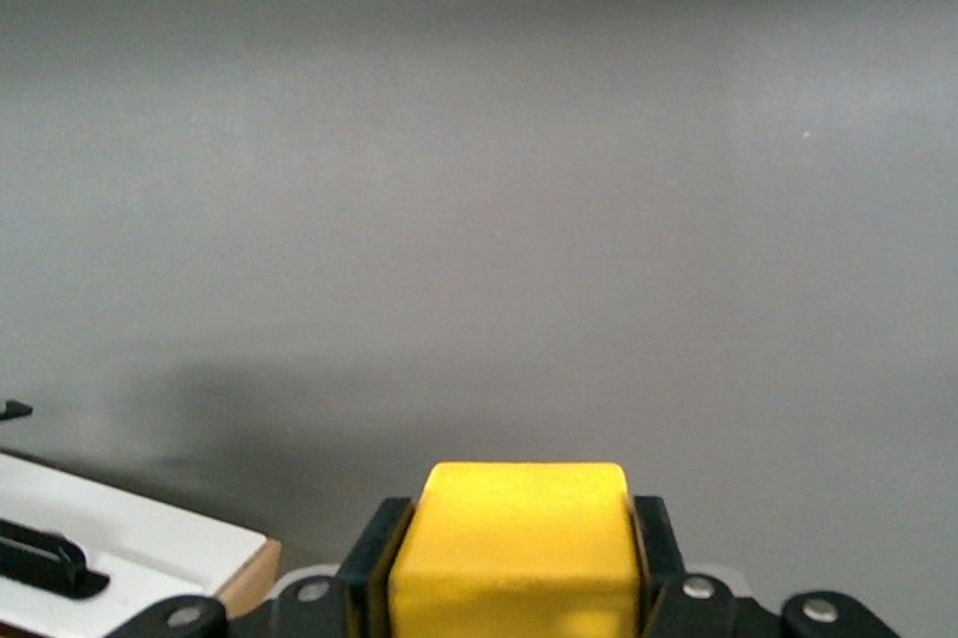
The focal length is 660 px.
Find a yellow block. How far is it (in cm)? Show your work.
Position in the image: (515, 573)
Opposite edges: (389, 589), (638, 589)
Apparent span = 638 − 389 = 249 px
Actual span ≈ 4.6 cm
Depth = focal length × actual span / apparent span = 660 × 4.6 / 249 = 12.2 cm
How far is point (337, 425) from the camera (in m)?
0.651
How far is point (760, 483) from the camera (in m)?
0.624
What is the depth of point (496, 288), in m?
0.608
